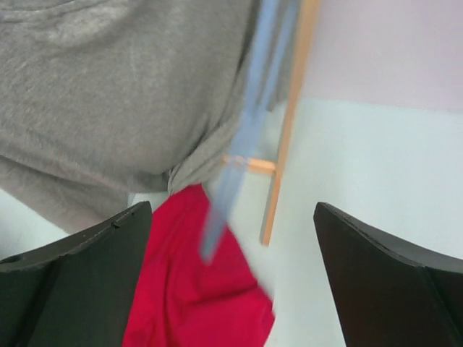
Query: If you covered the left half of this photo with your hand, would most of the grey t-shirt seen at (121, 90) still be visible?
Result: no
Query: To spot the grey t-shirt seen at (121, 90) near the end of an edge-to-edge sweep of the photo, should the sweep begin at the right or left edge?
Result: right
